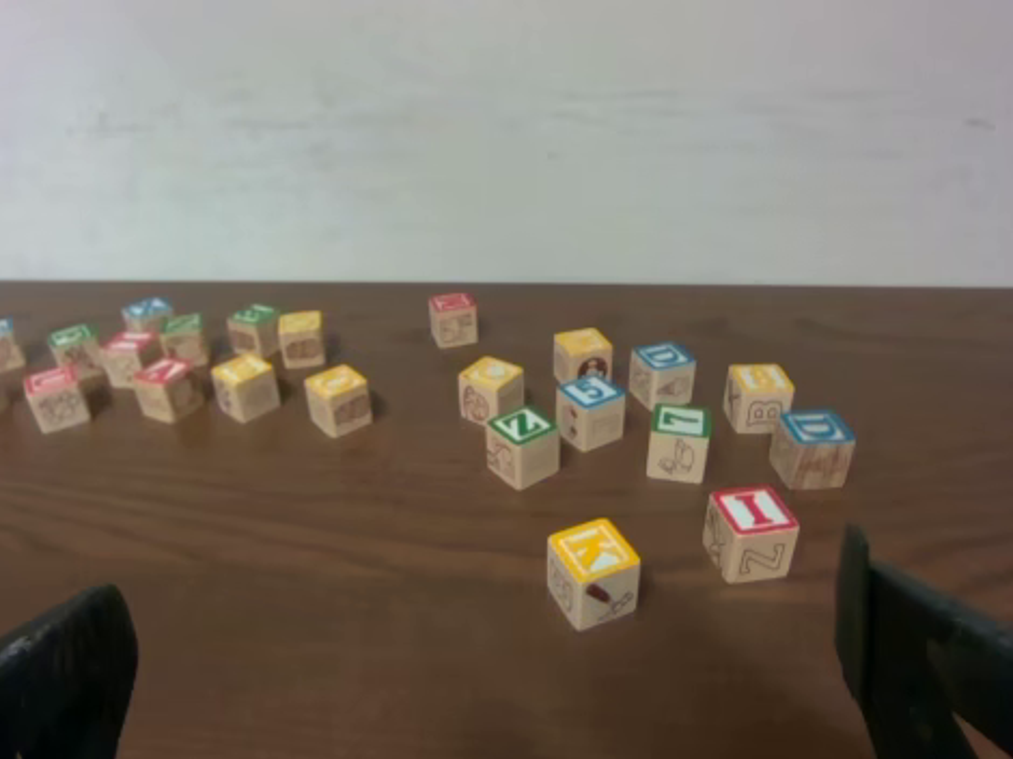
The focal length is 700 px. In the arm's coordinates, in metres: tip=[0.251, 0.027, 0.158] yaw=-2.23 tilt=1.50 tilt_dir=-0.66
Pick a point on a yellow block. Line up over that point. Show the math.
Yellow block: at (595, 550)
Going straight down, the gripper lands: below the image
Error right in the image ≈ 0.046 m
Error up in the image ≈ 0.163 m
Image right, in the arm's axes = (cos(yaw), sin(yaw)) = (cos(-2.23), sin(-2.23)) = (-0.612, -0.790)
Image up, in the arm's axes = (-sin(yaw), cos(yaw)) = (0.790, -0.612)
Move = error right × image right + error up × image up = 0.046 × (-0.612, -0.790) + 0.163 × (0.790, -0.612) = (0.101, -0.136) m
New position = tip + move = (0.251, 0.027) + (0.101, -0.136) = (0.352, -0.109) m
Length of the move = √(0.101² + (-0.136)²) = 0.169 m
Already lined up (within 0.02 m)? 0.169 ≥ 0.02, so no
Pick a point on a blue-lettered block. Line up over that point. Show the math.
Blue-lettered block: at (815, 440)
Going straight down, the gripper lands: below the image
Error right in the image ≈ 0.170 m
Error up in the image ≈ 0.235 m
Image right, in the arm's axes = (cos(yaw), sin(yaw)) = (cos(-2.23), sin(-2.23)) = (-0.612, -0.790)
Image up, in the arm's axes = (-sin(yaw), cos(yaw)) = (0.790, -0.612)
Move = error right × image right + error up × image up = 0.170 × (-0.612, -0.790) + 0.235 × (0.790, -0.612) = (0.082, -0.278) m
New position = tip + move = (0.251, 0.027) + (0.082, -0.278) = (0.333, -0.251) m
Length of the move = √(0.082² + (-0.278)²) = 0.290 m
Already lined up (within 0.02 m)? 0.290 ≥ 0.02, so no
